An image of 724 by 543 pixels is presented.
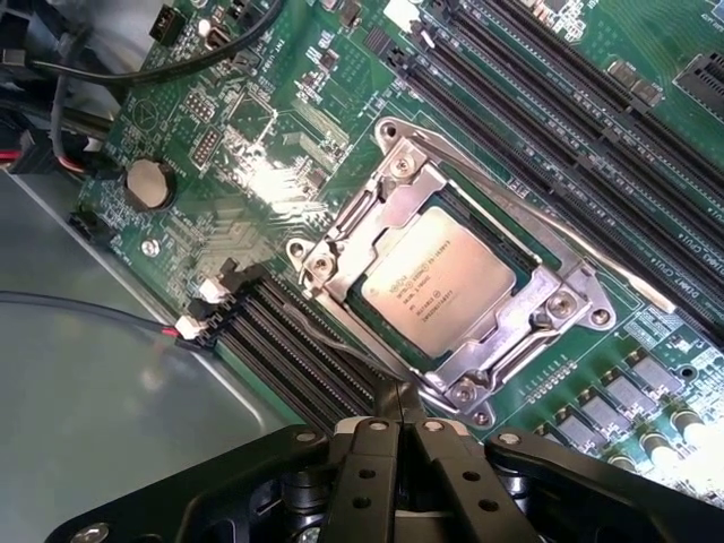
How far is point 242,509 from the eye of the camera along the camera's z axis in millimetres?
88

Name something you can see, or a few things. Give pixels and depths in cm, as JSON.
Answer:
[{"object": "socket", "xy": [566, 306], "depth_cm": 14.3}, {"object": "cpu", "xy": [439, 282], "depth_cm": 15.2}, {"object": "round coin battery", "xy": [147, 183], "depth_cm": 18.2}]

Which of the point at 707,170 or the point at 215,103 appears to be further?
the point at 215,103

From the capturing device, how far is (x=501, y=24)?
0.135 meters

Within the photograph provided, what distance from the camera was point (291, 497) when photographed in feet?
0.323

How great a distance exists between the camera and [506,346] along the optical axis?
0.152m

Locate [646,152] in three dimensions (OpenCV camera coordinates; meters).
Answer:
(0.085, -0.037, 0.131)

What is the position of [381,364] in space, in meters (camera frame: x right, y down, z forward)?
(0.008, 0.034, 0.171)

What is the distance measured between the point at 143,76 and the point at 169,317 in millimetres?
99

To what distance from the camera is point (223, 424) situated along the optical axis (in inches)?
6.84

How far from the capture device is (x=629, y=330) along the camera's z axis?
0.144 meters

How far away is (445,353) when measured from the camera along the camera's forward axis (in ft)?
0.520

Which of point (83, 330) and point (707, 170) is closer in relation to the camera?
point (707, 170)

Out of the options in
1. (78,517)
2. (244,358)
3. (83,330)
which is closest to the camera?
(78,517)

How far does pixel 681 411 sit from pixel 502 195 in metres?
0.094

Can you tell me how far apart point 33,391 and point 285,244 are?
0.097 m

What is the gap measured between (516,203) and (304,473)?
91 mm

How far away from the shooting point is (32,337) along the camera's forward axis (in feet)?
0.497
